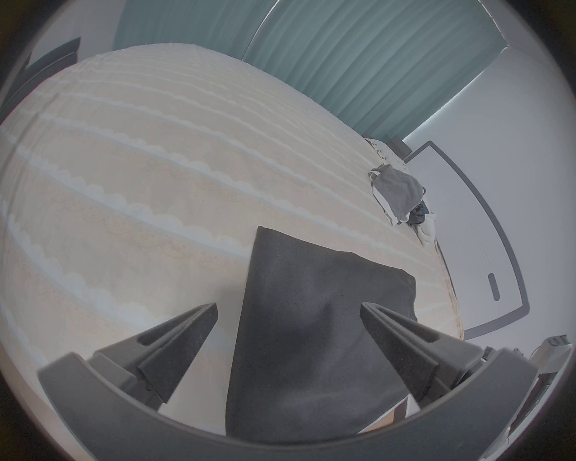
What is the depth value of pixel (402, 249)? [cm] 37.9 centimetres
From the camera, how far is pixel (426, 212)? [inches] 20.8 inches
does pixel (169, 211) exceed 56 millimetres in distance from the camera yes
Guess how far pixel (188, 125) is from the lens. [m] 0.174 metres
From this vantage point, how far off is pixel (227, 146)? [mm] 195 millimetres
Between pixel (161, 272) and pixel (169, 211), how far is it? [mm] 54 millimetres
